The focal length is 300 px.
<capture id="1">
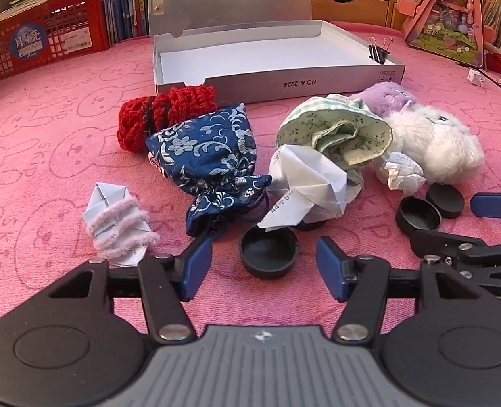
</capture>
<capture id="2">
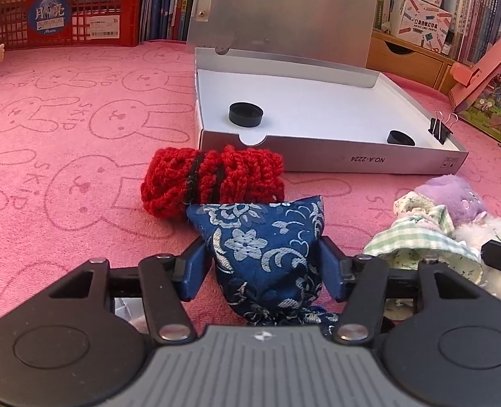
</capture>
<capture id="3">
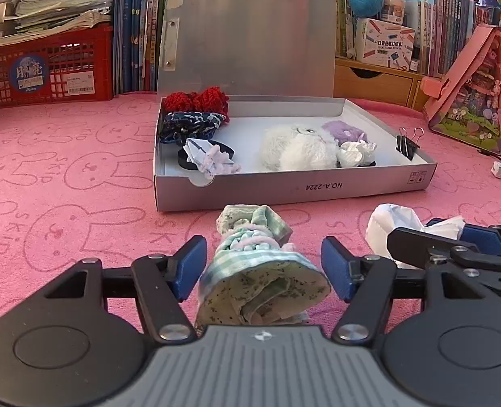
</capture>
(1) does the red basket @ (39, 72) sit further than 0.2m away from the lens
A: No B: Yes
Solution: B
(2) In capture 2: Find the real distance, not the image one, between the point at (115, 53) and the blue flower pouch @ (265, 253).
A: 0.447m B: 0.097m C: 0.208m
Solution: A
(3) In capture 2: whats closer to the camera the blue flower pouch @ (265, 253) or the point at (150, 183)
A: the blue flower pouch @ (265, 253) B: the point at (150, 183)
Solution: A
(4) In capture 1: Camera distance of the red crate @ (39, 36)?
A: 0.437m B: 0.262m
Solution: A
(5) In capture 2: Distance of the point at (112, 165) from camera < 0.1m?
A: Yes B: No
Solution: B
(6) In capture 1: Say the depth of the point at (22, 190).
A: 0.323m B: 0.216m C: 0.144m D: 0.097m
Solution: B
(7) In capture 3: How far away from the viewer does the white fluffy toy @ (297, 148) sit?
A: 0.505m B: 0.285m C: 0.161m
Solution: B
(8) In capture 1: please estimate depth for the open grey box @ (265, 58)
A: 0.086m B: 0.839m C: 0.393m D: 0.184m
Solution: C
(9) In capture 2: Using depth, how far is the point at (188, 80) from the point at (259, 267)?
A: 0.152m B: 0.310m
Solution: B
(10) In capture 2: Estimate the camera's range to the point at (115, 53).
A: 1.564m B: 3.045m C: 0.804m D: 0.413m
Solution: D
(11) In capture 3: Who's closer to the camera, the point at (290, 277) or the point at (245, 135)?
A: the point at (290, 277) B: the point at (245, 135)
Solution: A
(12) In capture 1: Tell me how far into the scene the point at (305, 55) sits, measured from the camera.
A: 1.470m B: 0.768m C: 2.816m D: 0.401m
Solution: D
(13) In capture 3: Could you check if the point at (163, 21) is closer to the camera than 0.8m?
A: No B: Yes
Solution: B
